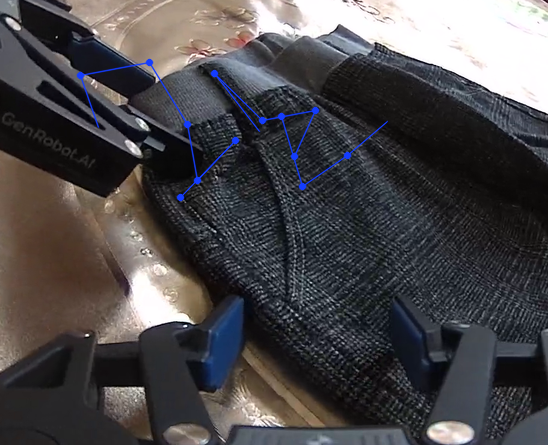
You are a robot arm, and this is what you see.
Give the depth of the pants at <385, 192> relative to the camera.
about 22.7 centimeters
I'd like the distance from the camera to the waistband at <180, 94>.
about 22.5 centimeters
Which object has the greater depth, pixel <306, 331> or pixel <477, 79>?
pixel <477, 79>
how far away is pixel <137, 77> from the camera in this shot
about 21.6 centimeters
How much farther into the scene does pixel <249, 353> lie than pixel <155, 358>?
about 6.4 centimeters
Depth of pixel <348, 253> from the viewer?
about 18.9 centimeters
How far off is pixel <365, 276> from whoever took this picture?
about 18.2 centimeters
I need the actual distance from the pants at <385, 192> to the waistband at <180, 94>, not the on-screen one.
about 11.9 centimeters
